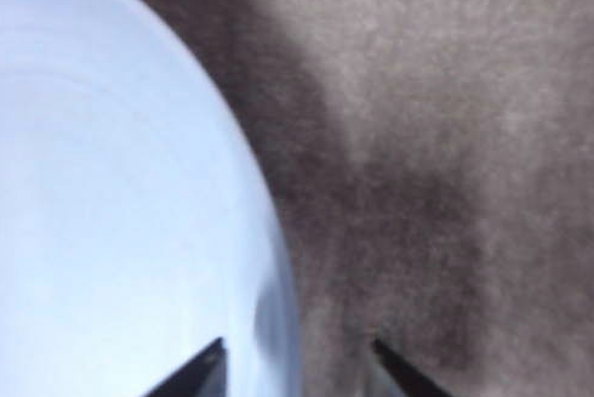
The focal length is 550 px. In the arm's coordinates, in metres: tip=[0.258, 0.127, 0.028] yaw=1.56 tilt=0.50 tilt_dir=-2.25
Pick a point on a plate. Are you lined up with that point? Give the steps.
Plate: pixel (90, 232)
Spot straight below the gripper: (321, 361)
Offset right in the image ≈ -0.065 m
Offset up in the image ≈ 0.031 m
Image right, in the arm's axes = (cos(yaw), sin(yaw)) = (cos(1.56), sin(1.56)) = (0.011, 1.000)
Image up, in the arm's axes = (-sin(yaw), cos(yaw)) = (-1.000, 0.011)
Move = offset right · image right + offset up · image up = -0.065 · (0.011, 1.000) + 0.031 · (-1.000, 0.011) = (-0.032, -0.065) m
New position = tip + move = (0.258, 0.127) + (-0.032, -0.065) = (0.226, 0.062) m
Length of the move = √((-0.032)² + (-0.065)²) = 0.072 m
Lined up (within 0.02 m)? 0.072 ≥ 0.02, so no
